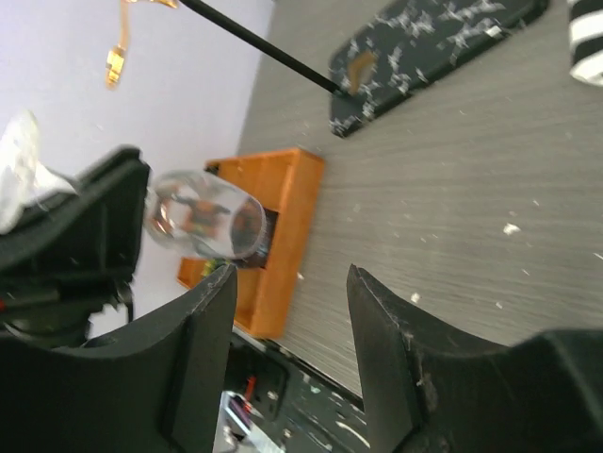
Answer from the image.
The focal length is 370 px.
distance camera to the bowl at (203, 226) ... 30.2 centimeters
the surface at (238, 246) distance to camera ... 32.8 centimeters
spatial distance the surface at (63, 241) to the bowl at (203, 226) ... 10.1 centimeters
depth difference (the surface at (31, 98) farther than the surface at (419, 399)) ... 55.6 centimeters
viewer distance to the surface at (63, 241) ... 22.9 centimeters
